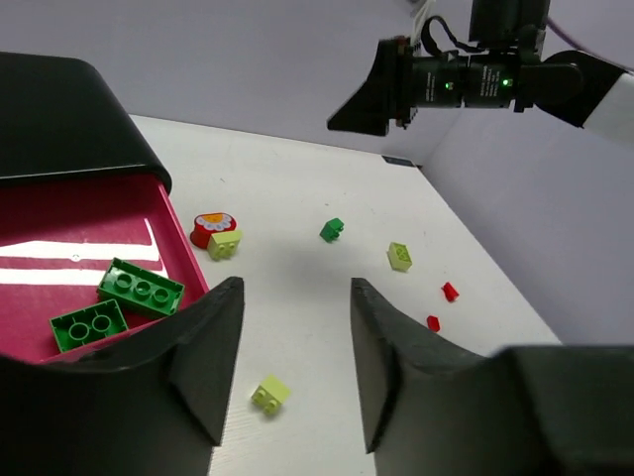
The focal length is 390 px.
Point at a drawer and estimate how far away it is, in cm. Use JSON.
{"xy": [59, 248], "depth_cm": 32.7}
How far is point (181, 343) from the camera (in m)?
0.083
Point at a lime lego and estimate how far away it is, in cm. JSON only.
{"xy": [269, 394], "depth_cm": 41.6}
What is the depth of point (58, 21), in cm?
56.4
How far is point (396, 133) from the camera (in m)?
1.001
